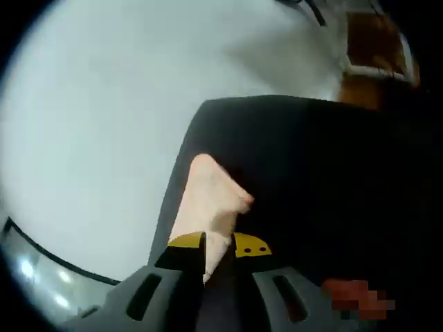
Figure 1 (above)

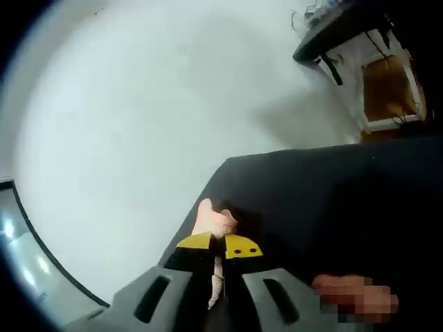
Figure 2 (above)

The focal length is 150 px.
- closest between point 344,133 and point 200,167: point 200,167
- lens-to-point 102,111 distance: 392 mm
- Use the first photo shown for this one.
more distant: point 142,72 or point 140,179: point 140,179
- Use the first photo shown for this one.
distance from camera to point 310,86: 558 mm
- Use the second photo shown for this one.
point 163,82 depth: 428 mm
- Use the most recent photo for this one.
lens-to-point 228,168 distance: 371 mm
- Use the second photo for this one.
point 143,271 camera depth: 455 mm
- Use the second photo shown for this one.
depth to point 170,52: 415 mm
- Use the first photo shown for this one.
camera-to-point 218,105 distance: 276 mm
